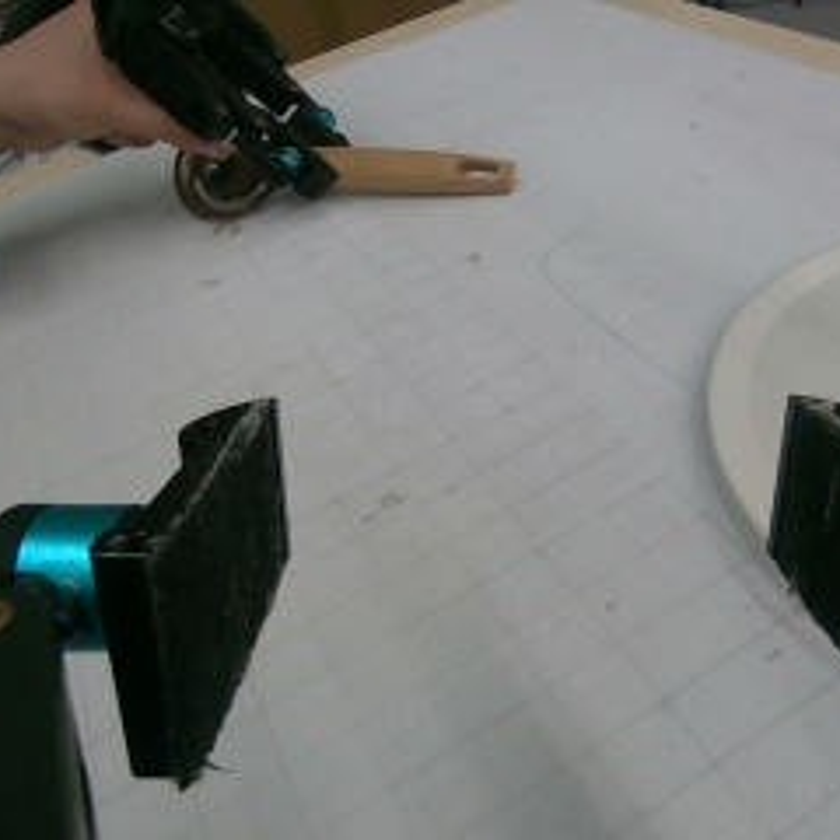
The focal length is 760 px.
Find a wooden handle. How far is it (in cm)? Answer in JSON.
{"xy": [376, 169], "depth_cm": 40.9}
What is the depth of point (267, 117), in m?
0.39
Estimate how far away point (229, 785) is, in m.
0.20
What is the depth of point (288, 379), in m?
0.32
